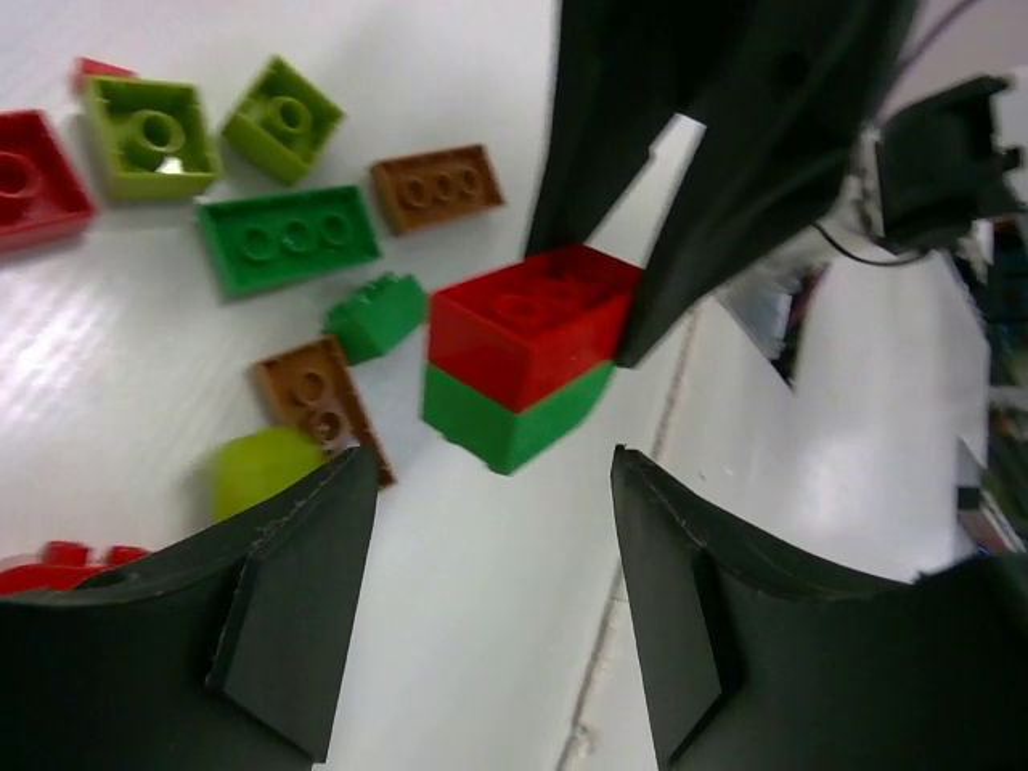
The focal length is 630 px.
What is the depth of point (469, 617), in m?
0.277
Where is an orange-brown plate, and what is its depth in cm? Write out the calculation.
Location: (437, 183)
Edge pixels: (426, 153), (445, 221)
Size in pixels = √((445 − 426)² + (221 − 153)²) = 71 px
Physical size ≈ 3.1 cm
Distance = focal length × physical size / size in pixels = 630 × 3.1 / 71 = 27.5 cm
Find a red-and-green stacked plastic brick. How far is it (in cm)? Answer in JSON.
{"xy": [522, 378], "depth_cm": 14.3}
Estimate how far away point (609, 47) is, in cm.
15.6
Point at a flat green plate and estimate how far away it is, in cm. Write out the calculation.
Location: (291, 240)
Edge pixels: (209, 254), (368, 214)
Size in pixels = √((368 − 209)² + (254 − 214)²) = 164 px
Physical size ≈ 6.5 cm
Distance = focal length × physical size / size in pixels = 630 × 6.5 / 164 = 25.0 cm
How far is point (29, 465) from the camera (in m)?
0.184
